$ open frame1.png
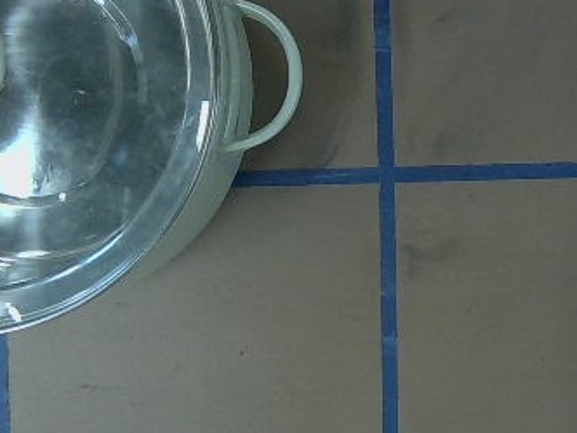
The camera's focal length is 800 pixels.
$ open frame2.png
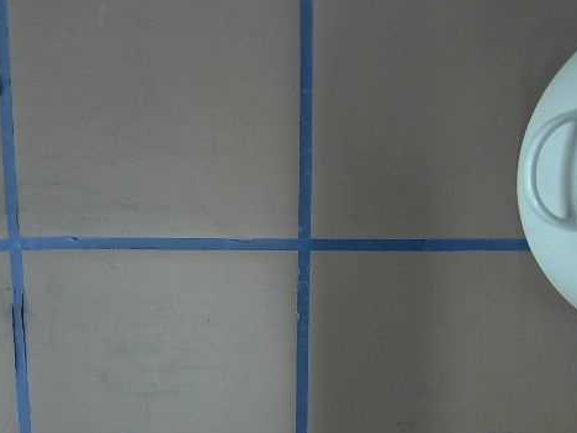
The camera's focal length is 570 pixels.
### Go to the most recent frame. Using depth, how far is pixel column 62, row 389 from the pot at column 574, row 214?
Around 0.413m

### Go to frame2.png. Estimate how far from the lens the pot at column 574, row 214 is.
Around 0.343m

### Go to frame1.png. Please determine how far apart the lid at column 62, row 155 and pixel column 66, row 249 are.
Around 0.047m

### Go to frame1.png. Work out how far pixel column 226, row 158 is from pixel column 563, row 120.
Around 0.212m

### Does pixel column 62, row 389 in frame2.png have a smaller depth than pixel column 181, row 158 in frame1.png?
Nope

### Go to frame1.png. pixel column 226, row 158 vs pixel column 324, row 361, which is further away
Pixel column 324, row 361

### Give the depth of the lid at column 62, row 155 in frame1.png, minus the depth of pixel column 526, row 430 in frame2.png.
-0.074m

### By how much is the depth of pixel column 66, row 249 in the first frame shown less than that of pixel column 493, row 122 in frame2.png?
0.060m

